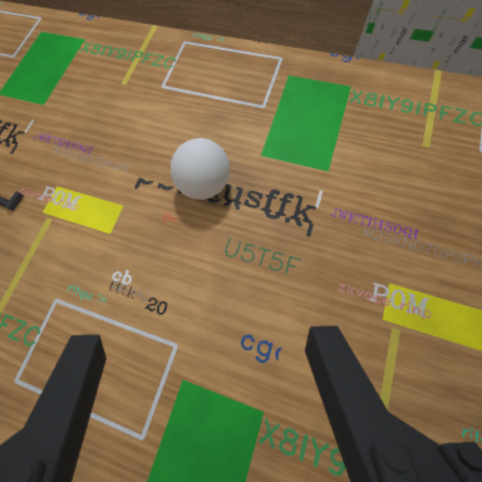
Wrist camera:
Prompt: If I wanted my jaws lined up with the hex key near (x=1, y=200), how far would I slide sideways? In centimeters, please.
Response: 21.1 centimeters left

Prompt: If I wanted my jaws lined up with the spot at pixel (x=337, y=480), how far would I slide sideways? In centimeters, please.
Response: 9.6 centimeters right

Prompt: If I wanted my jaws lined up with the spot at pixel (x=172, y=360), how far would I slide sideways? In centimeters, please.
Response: 2.7 centimeters left

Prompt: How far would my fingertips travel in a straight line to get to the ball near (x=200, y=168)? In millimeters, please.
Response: 206 millimeters

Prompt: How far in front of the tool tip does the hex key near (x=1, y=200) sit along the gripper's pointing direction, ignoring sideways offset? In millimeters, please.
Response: 256 millimeters

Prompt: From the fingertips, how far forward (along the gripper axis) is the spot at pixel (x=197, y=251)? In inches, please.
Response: 7.5 inches

